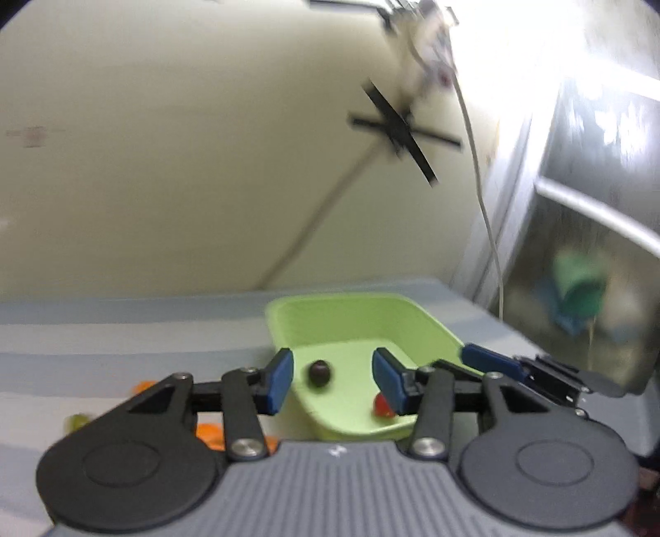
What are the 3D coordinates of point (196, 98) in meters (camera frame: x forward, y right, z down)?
(0.280, -0.163, -0.213)

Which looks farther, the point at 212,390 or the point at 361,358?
the point at 361,358

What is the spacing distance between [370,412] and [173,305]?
0.922ft

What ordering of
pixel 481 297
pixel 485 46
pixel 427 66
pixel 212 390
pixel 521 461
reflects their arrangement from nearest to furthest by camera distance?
pixel 521 461
pixel 212 390
pixel 427 66
pixel 485 46
pixel 481 297

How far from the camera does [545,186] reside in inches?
18.41

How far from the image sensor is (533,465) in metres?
0.05

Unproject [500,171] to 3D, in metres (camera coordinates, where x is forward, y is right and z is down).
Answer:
(0.508, 0.314, -0.219)

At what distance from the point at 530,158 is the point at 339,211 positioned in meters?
0.40

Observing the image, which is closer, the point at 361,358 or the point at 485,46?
the point at 361,358

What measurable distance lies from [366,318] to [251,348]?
13.6 cm

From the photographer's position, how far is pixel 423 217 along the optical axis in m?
0.52

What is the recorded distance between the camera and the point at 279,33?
27.8 cm

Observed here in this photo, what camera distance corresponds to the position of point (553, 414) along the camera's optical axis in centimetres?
6.1

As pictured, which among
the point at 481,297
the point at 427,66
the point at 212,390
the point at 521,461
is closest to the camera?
the point at 521,461

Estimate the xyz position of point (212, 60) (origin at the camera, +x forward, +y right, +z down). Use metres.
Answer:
(0.264, -0.145, -0.258)

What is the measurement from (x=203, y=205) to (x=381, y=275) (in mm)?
324

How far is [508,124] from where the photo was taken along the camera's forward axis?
47.5cm

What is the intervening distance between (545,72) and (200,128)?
2.077 feet

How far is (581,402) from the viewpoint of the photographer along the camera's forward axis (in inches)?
6.17

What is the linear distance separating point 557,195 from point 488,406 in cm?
56.1

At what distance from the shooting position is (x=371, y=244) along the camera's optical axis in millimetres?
501

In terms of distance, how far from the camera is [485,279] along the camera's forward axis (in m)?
0.60

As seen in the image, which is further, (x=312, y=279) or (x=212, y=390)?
(x=312, y=279)
